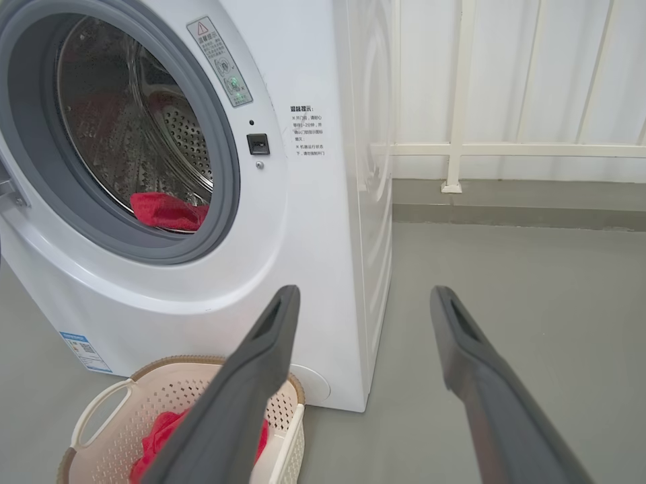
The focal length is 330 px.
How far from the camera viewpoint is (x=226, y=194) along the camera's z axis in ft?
1.366

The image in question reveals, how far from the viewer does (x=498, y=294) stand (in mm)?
810

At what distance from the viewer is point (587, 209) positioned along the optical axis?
1011 millimetres

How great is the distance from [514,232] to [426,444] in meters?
0.787

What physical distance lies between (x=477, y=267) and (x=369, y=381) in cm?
52.7

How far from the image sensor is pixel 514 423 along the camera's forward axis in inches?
2.30

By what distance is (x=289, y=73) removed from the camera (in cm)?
30.7

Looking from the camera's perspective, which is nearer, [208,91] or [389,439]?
[208,91]

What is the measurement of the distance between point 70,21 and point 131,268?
339 millimetres

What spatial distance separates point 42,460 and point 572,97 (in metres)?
1.623

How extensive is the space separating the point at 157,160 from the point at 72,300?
347 millimetres

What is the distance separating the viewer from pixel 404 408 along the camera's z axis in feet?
1.909

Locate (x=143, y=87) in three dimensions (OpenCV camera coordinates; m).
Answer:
(-0.387, -0.335, 0.740)

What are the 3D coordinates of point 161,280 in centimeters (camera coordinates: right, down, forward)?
(-25.2, 6.1, 53.9)

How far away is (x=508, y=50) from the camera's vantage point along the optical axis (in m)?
1.000

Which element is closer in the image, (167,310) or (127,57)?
(167,310)

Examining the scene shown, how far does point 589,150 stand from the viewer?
104.1cm

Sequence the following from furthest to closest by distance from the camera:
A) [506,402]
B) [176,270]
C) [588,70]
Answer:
[588,70] → [176,270] → [506,402]

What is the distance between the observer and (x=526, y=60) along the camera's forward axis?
99.9 cm

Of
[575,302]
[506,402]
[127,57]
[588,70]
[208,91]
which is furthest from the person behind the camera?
[588,70]

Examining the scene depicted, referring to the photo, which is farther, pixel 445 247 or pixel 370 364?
pixel 445 247

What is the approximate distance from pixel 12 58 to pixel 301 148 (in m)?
0.375

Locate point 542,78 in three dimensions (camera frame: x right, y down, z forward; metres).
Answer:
(0.711, -0.533, 1.011)
